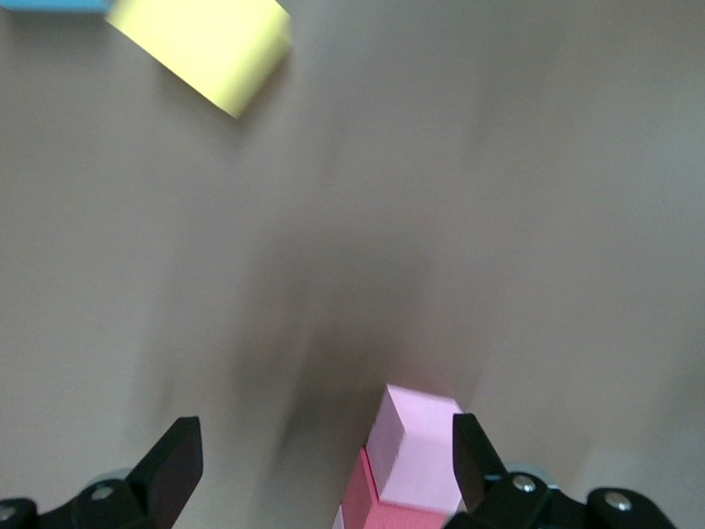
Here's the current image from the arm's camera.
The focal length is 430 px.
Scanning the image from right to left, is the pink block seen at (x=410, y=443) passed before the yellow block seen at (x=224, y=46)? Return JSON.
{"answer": "yes"}
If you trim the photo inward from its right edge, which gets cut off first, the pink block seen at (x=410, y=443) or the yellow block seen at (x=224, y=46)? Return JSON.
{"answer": "the pink block"}
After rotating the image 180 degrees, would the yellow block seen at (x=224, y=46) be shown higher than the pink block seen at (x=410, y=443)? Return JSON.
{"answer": "no"}
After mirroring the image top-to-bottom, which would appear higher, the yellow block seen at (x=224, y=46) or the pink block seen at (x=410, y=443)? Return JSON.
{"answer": "the pink block"}
